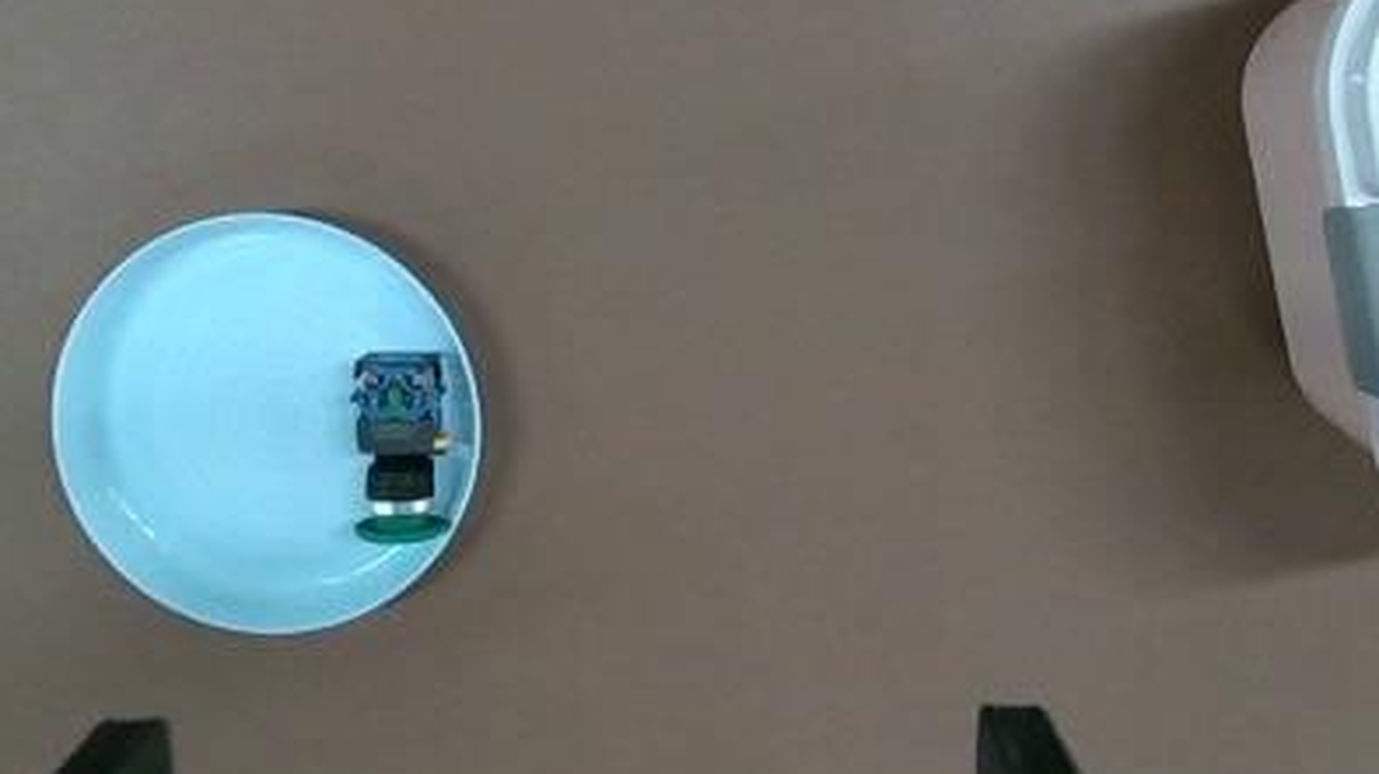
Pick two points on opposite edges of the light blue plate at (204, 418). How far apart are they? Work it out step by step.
Actual size ≈ 18.4 cm
Edge pixels: (266, 215), (266, 632)
Apparent size = 632 - 215 = 417 px
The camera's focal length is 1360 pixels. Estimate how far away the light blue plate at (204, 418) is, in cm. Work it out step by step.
Distance from the camera = focal length × actual size / apparent size = 1360 × 18.4 / 417 = 60.0 cm
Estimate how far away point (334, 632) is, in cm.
61.1
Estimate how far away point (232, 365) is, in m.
0.59
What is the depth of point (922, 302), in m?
0.59
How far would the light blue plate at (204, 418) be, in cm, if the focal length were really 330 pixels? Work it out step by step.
Distance from the camera = focal length × actual size / apparent size = 330 × 18.4 / 417 = 14.6 cm
